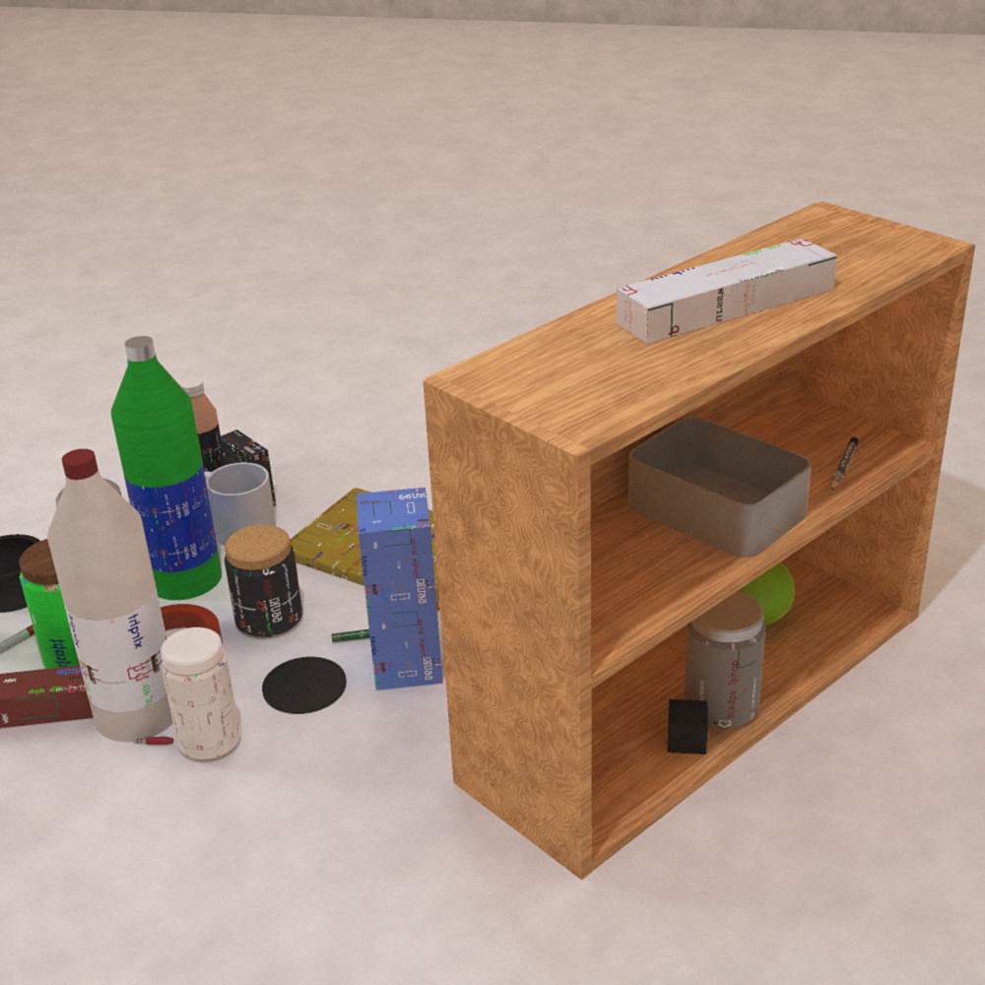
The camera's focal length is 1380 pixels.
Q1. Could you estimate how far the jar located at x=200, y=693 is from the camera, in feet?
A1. About 4.3 ft

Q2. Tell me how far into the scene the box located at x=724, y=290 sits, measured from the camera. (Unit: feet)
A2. About 3.8 ft

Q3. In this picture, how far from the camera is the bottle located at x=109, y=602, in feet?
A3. About 4.3 ft

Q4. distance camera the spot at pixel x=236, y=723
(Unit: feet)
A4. About 4.5 ft

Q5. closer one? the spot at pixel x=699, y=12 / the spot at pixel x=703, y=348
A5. The spot at pixel x=703, y=348

